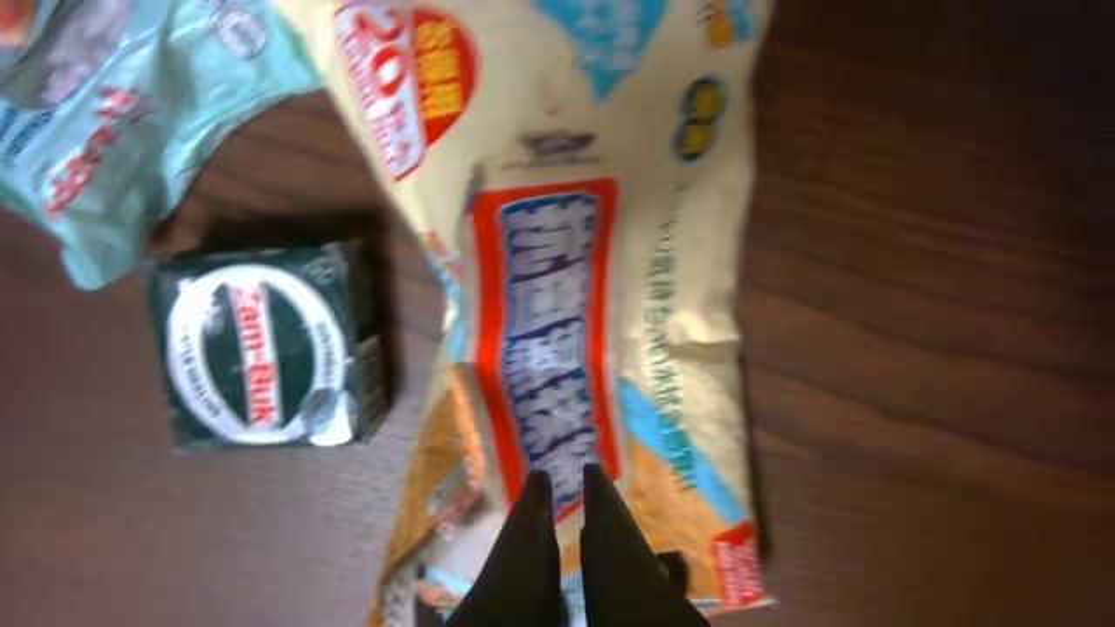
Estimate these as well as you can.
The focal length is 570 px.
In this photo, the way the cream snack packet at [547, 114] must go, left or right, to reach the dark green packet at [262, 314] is left.
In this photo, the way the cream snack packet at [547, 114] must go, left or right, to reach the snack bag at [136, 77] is left.
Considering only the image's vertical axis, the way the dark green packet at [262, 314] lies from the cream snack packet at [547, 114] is down.
